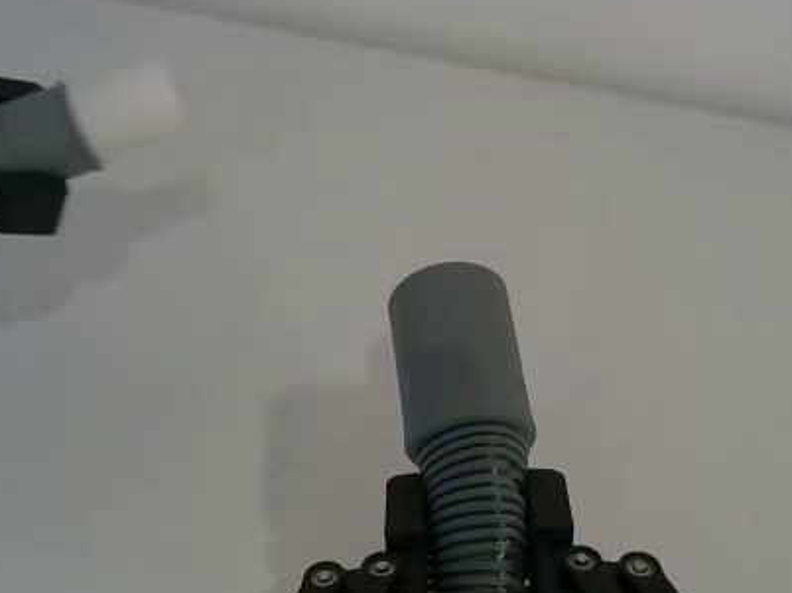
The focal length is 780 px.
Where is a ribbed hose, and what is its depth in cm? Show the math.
Location: (471, 463)
Edge pixels: (433, 543), (525, 542)
Size in the image = sqrt((525 - 433)^2 + (543 - 542)^2) = 92 px
Physical size: about 1.9 cm
Depth = focal length * physical size / size in the image = 780 * 1.9 / 92 = 16.1 cm
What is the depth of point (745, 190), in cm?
33.6
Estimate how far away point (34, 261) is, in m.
0.30
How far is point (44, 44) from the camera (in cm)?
37.2
